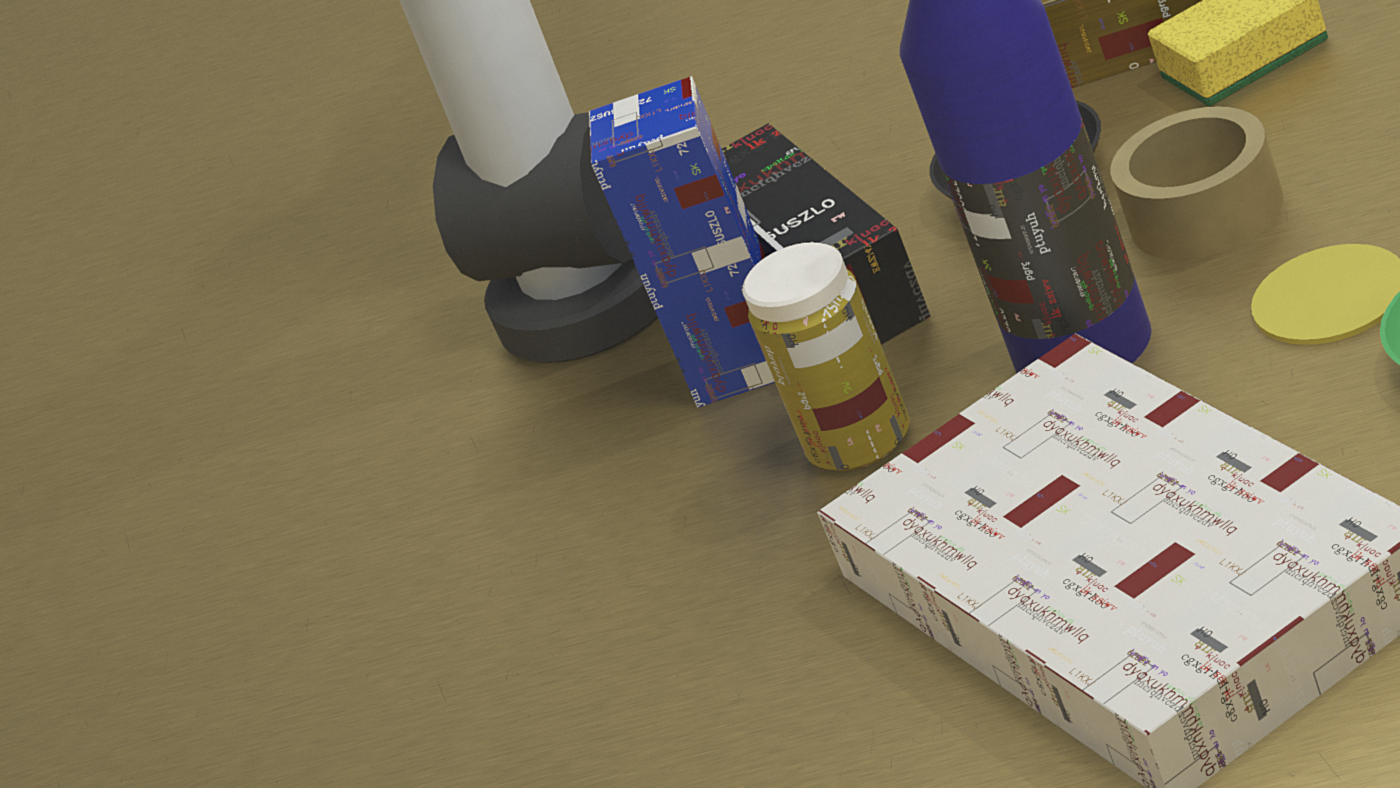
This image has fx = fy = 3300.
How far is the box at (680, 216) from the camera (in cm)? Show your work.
True span ≈ 20.5 cm
Edge pixels: (632, 97), (751, 389)
Span in pixels = √((751 - 632)² + (389 - 97)²) = 315 px
Distance from the camera = focal length · true span / span in pixels = 3300 · 20.5 / 315 = 214.8 cm
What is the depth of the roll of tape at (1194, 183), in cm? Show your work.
True span ≈ 9.8 cm
Edge pixels: (1122, 208), (1272, 158)
Span in pixels = √((1272 - 1122)² + (208 - 158)²) = 158 px
Distance from the camera = focal length · true span / span in pixels = 3300 · 9.8 / 158 = 204.7 cm
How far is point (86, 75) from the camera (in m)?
2.895
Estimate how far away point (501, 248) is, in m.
2.202
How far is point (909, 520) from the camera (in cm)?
186.6
